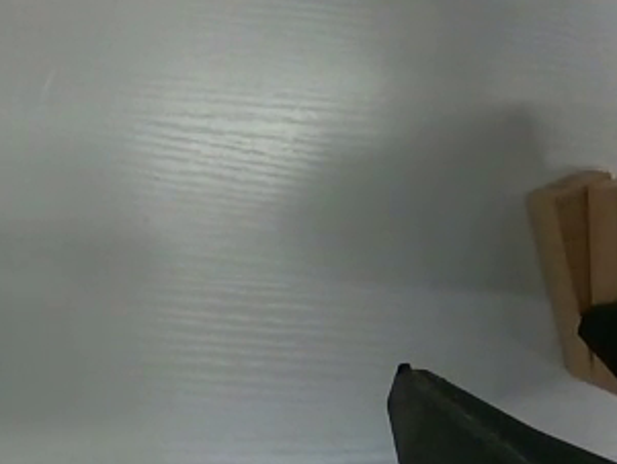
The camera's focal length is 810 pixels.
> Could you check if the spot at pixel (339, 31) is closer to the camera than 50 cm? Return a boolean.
true
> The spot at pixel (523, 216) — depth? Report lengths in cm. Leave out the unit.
30.6
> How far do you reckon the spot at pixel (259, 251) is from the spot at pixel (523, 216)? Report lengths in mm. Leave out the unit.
99
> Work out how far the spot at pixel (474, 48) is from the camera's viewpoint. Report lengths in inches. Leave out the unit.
11.4
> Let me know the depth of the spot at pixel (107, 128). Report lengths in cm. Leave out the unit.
25.2
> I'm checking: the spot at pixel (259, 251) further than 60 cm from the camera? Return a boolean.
false
